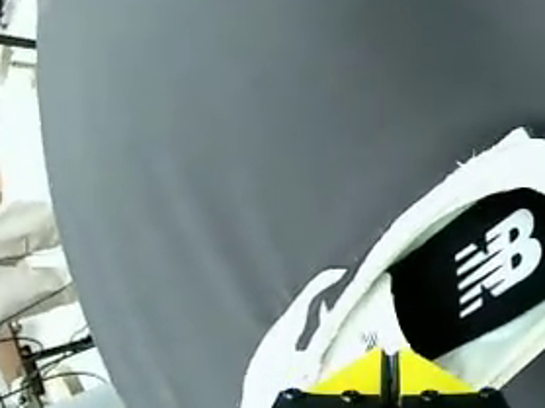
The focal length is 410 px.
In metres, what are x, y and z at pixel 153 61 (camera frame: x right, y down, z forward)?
(-0.126, -0.138, 0.384)

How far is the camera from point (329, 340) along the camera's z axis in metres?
0.17

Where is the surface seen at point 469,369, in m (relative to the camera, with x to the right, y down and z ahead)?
(0.087, 0.079, 0.164)

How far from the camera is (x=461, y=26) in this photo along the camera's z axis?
210 mm

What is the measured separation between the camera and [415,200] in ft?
0.77

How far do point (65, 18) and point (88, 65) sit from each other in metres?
0.16

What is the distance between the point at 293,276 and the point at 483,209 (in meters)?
0.15

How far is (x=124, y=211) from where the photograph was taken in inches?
16.55

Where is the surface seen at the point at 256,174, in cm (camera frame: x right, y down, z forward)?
(-1.2, -2.2, 30.6)

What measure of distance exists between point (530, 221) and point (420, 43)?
130mm

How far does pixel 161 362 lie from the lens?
1.330 feet

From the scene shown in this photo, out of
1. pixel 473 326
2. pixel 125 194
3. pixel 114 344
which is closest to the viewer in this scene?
pixel 473 326

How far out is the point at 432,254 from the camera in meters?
0.20

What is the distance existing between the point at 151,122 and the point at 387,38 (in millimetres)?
241

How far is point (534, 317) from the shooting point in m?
0.15

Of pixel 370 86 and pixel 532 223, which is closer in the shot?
pixel 532 223

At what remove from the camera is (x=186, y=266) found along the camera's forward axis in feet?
1.19

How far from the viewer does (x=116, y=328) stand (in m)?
0.46

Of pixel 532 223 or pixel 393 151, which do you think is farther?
pixel 393 151

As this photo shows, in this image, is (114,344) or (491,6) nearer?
(491,6)

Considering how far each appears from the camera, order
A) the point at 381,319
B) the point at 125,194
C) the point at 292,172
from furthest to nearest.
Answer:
the point at 125,194 > the point at 292,172 > the point at 381,319

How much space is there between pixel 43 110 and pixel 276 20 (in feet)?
1.54

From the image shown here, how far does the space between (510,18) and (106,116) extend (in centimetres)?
41.2
